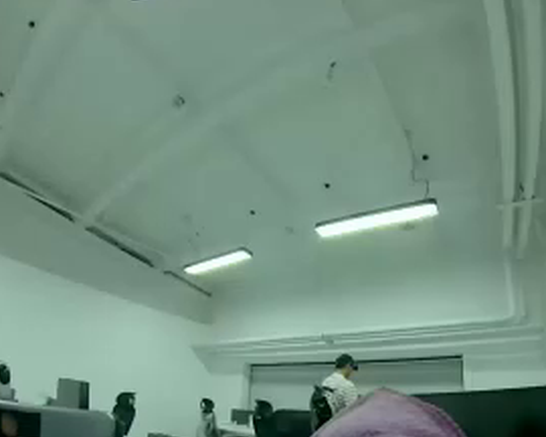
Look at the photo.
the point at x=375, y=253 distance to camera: 4.23 m.
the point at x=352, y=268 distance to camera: 4.36 m.
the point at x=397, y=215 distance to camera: 2.62 m.
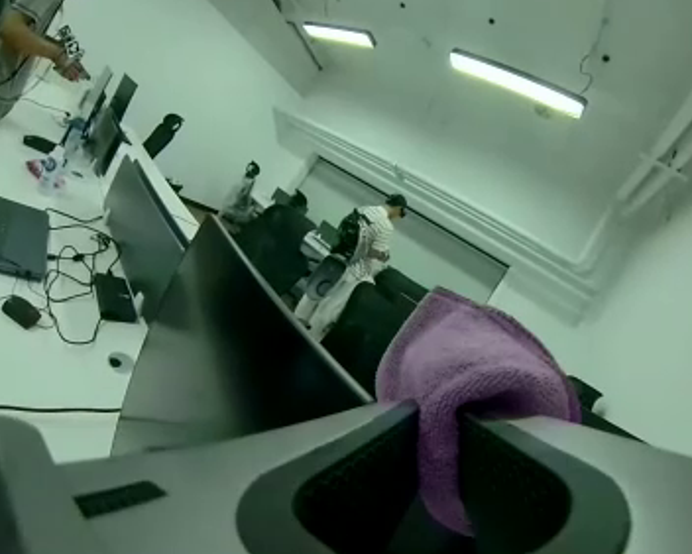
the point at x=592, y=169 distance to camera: 2.45 m.
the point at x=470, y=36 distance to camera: 2.22 m.
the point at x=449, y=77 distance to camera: 3.02 m.
